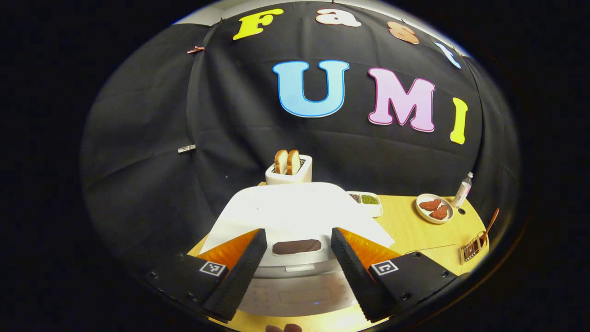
Q: Taking the spot at pixel [347, 152] as the closer one, how much farther is the spot at pixel [262, 158]?
a) 114 millimeters
b) 73 millimeters
A: a)
Q: What's the distance to the spot at pixel [285, 85] from the camera position?
a) 532 millimeters
b) 928 millimeters
A: a)
Q: how far away is the spot at pixel [319, 163] from the camera in this shot
a) 2491 millimeters
b) 4873 millimeters
c) 651 millimeters
d) 1273 millimeters
A: c)
Q: What depth does the camera see the spot at pixel [381, 123] at?
a) 508 millimeters
b) 337 millimeters
A: a)
